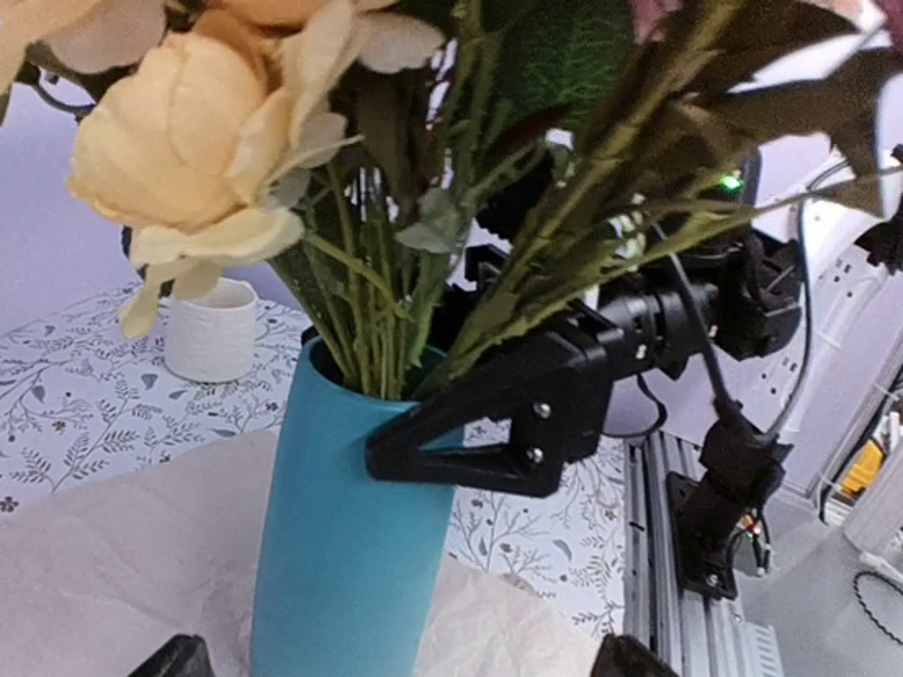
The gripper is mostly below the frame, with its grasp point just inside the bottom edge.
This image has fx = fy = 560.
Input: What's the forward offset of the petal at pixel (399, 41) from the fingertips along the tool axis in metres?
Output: 0.040 m
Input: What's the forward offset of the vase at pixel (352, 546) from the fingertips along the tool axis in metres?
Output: 0.104 m
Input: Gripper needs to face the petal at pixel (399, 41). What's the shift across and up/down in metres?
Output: 0.001 m to the left and 0.105 m up
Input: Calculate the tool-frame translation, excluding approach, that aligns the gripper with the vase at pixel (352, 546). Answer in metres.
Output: 0.020 m to the left and 0.063 m down
